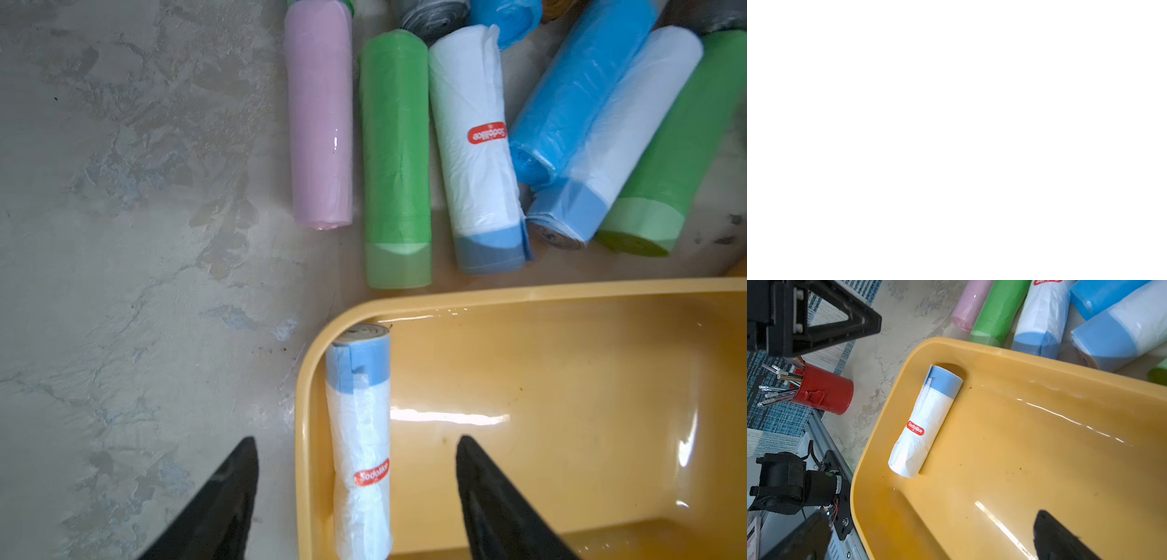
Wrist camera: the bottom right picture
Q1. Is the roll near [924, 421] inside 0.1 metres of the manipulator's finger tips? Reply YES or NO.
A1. NO

